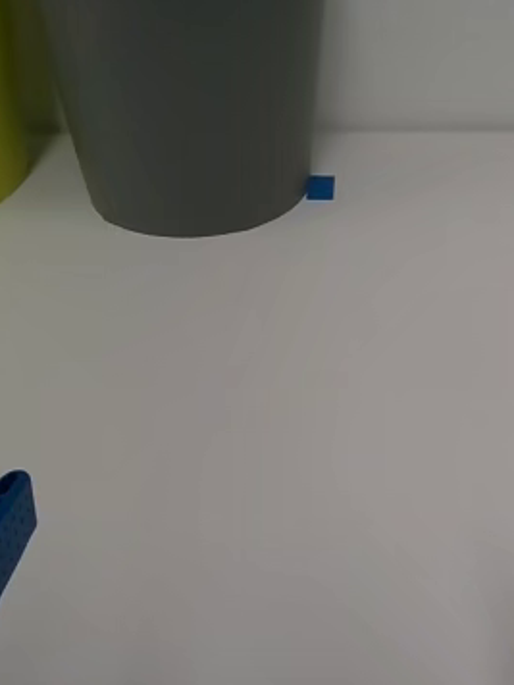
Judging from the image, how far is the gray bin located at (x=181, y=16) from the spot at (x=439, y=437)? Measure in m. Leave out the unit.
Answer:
0.250
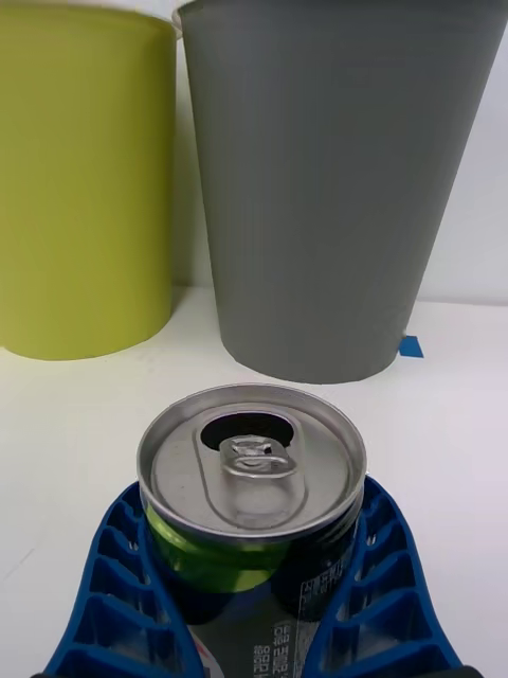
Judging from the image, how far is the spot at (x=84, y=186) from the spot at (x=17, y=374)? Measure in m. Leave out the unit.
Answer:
0.147
